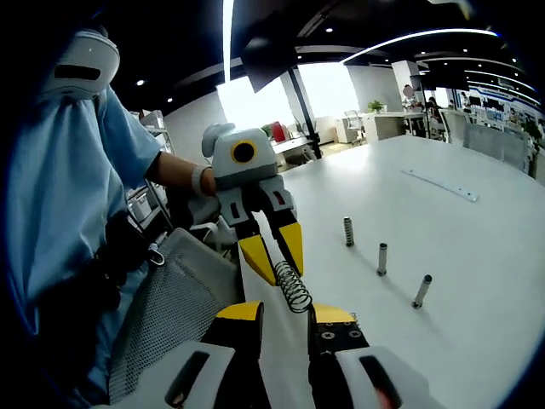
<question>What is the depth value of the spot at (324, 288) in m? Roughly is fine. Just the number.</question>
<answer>0.26</answer>
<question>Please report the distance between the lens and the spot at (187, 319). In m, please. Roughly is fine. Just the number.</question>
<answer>0.20</answer>
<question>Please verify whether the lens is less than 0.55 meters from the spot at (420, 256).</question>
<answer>yes</answer>
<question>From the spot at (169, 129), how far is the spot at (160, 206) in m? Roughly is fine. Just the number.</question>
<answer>3.06</answer>
